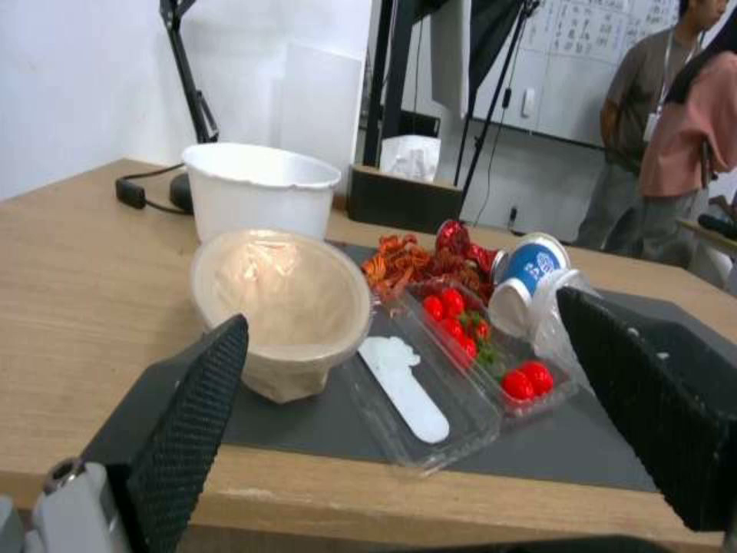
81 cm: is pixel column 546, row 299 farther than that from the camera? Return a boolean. False
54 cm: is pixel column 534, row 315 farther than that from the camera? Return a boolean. False
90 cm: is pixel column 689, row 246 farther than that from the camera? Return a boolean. True
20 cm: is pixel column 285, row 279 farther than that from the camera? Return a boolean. True
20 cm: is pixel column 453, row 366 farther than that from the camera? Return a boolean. True
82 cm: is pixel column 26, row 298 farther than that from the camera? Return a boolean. False
